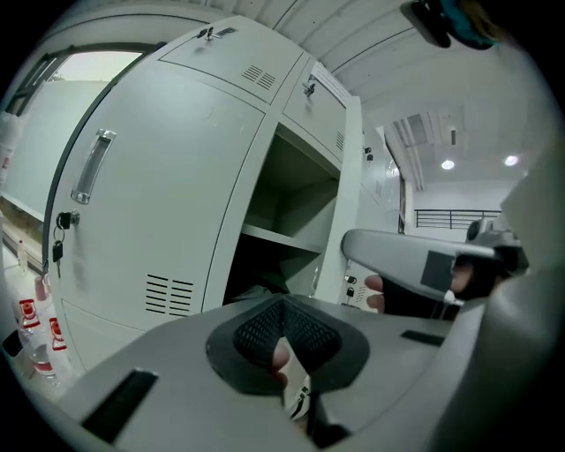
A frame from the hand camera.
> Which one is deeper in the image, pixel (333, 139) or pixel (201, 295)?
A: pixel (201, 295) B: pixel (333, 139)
B: pixel (333, 139)
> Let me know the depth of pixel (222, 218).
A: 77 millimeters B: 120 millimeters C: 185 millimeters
C: 185 millimeters
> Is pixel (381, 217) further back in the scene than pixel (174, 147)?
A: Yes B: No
A: Yes
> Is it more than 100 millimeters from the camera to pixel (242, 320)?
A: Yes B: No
B: No
